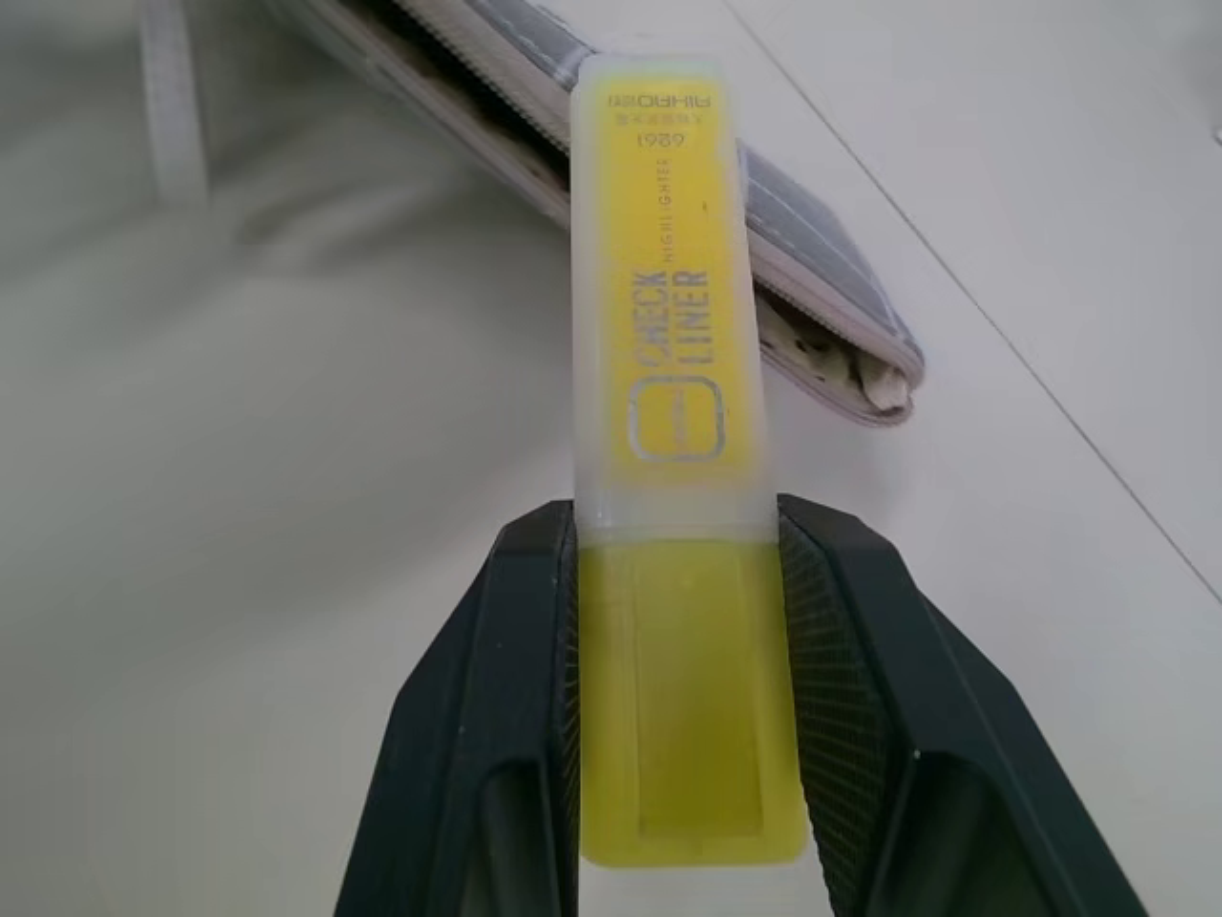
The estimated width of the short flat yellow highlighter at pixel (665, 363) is 2.3 cm.
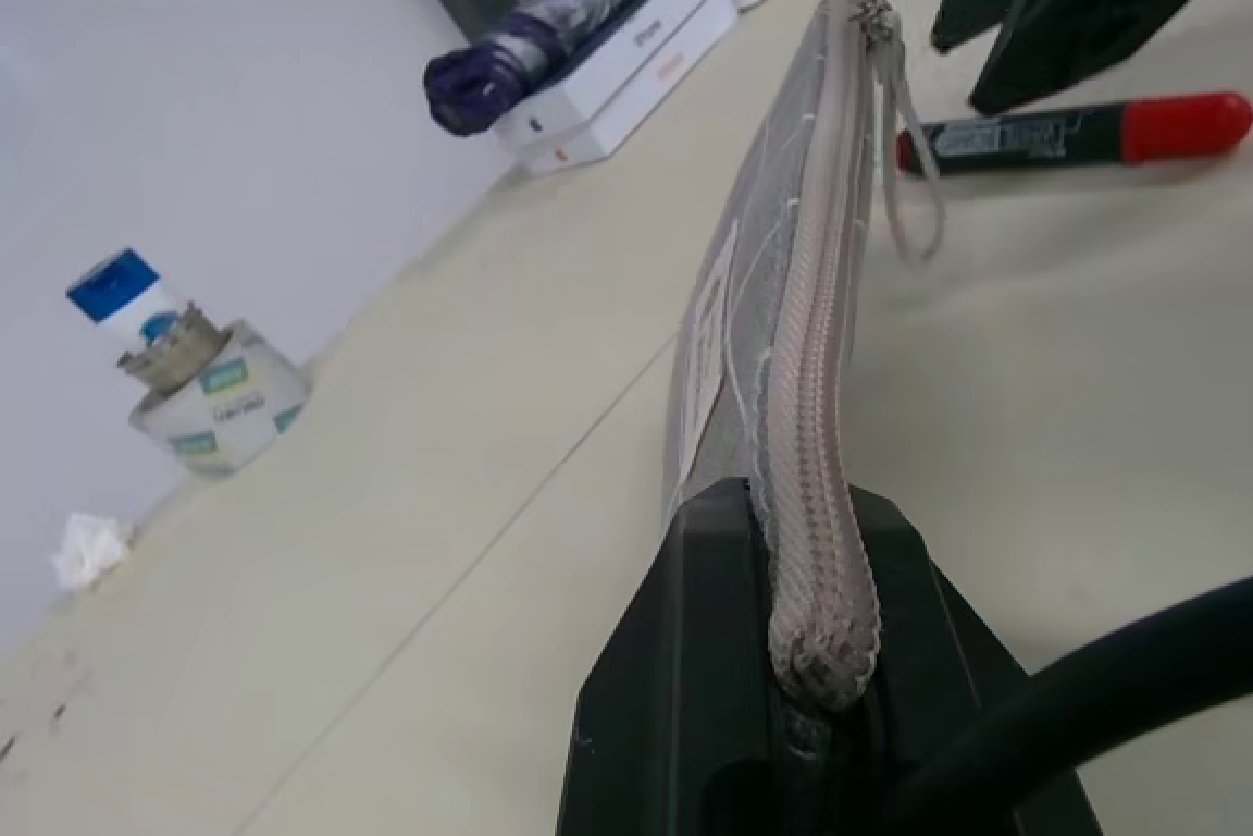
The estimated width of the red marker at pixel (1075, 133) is 1.8 cm.
